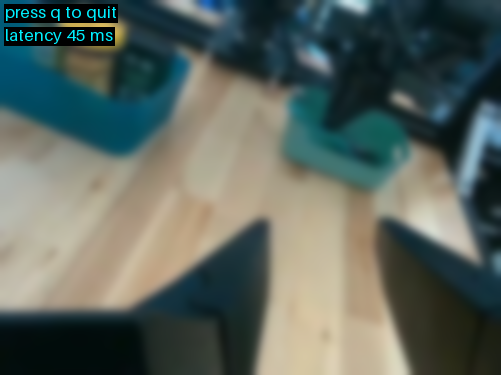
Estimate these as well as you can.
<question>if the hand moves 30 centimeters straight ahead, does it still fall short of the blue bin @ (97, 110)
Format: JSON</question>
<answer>{"result": false}</answer>
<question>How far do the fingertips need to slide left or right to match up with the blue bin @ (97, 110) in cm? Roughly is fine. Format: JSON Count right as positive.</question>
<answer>{"right_cm": -18}</answer>
